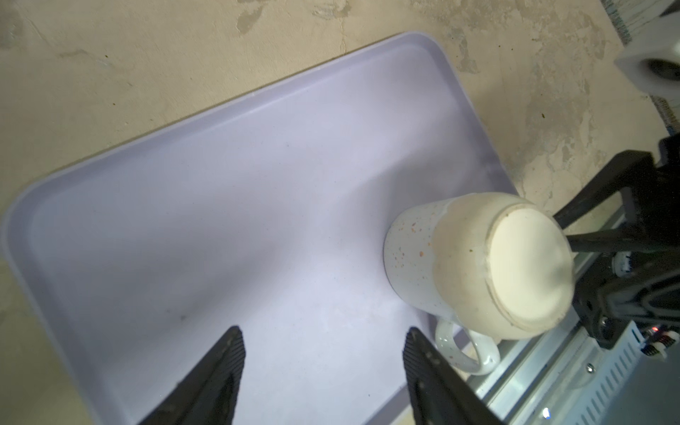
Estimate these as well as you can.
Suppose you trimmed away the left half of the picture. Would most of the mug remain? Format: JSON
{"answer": "yes"}
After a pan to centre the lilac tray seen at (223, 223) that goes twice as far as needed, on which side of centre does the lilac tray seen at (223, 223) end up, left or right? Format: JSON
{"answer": "right"}
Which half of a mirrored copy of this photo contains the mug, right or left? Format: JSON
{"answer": "left"}
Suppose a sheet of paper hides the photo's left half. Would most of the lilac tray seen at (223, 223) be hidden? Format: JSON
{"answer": "yes"}
